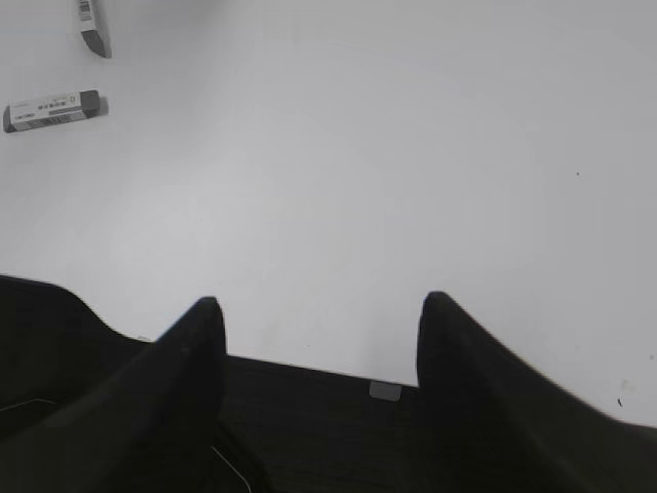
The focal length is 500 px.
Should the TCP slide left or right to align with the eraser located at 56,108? Hmm, left.
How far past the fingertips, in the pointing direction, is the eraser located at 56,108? 24cm from the fingertips.
